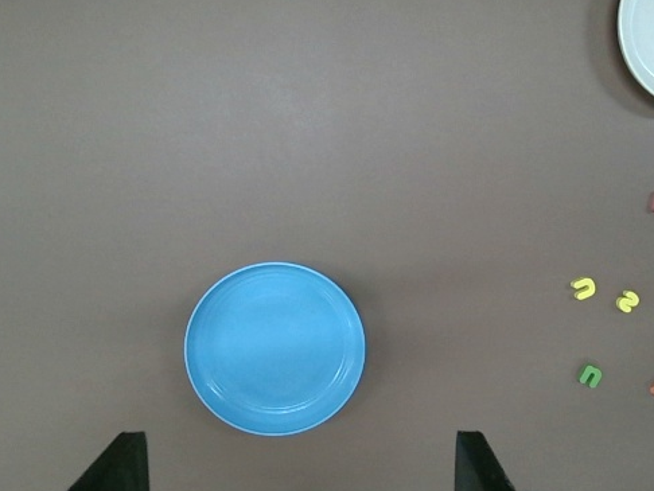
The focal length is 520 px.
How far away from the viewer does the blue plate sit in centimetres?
59.3
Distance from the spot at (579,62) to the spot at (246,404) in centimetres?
53.9
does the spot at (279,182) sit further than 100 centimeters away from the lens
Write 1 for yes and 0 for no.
0
